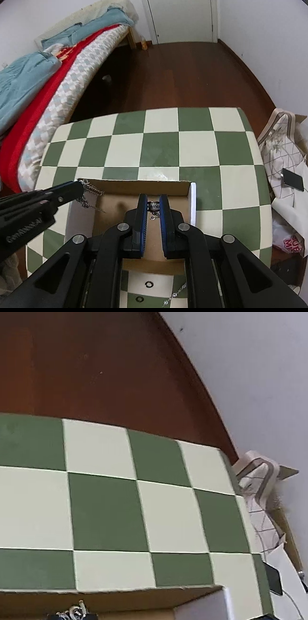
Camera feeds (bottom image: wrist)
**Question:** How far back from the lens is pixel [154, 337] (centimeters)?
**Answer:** The depth is 168.4 centimeters.

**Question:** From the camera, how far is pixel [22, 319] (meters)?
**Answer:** It's about 1.221 meters away.

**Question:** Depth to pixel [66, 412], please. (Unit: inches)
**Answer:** It's 38.6 inches away.

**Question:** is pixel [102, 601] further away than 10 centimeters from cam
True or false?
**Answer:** True.

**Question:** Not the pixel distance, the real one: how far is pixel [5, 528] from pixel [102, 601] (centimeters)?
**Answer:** Roughly 10.4 centimeters in a straight line.

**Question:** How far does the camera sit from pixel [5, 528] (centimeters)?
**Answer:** The camera is 22.6 centimeters from pixel [5, 528].

